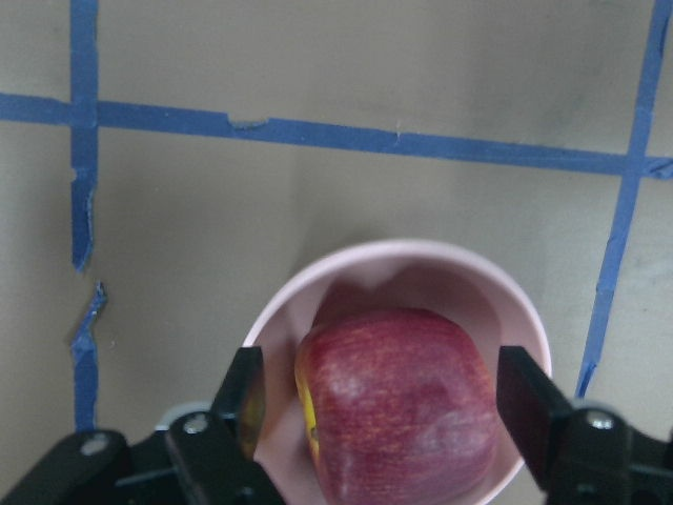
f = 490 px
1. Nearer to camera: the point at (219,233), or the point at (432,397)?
point at (432,397)
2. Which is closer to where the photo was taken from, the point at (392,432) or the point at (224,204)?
point at (392,432)
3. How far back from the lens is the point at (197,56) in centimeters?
19.2
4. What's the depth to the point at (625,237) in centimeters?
24.2
